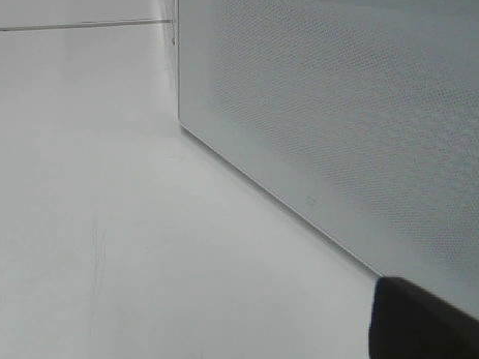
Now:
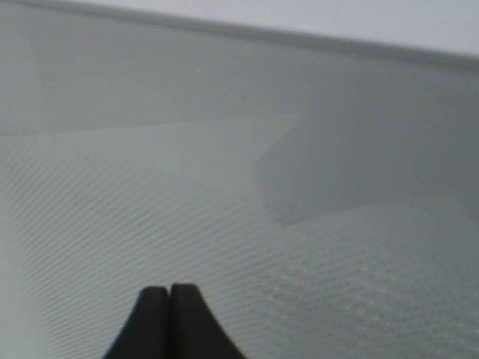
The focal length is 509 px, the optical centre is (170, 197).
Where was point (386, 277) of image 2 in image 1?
[386, 36]
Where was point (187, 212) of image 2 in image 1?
[312, 2]
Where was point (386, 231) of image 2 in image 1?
[390, 13]
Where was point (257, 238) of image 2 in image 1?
[339, 16]
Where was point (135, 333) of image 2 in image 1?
on the gripper
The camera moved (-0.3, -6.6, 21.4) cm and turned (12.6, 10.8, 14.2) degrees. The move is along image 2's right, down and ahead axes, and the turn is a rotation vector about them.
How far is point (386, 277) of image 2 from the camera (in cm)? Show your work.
Match in image 1: (386, 36)
Lens distortion: small
Corrected for the turn = (386, 36) rotated by (-12.6, -10.8, -14.2) degrees = (245, 126)
Shift in y = 126 - 277 = -151 px
Pixels from centre = 126 - 197 = -71 px
Depth = (focal length * move down - pixels from centre * move ahead) / shift = (509 * (-6.6) - (-71) * 21.4) / (-151) = (-3359.4 - (-1519.4)) / (-151) = -1840 / (-151) = 12.2 cm
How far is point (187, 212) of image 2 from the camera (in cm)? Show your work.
Match in image 1: (312, 2)
Lens distortion: small
Corrected for the turn = (312, 2) rotated by (-12.6, -10.8, -14.2) degrees = (174, 110)
Shift in y = 110 - 212 = -102 px
Pixels from centre = 110 - 197 = -87 px
Depth = (focal length * move down - pixels from centre * move ahead) / shift = (509 * (-6.6) - (-87) * 21.4) / (-102) = (-3359.4 - (-1861.8)) / (-102) = -1497.6 / (-102) = 14.7 cm
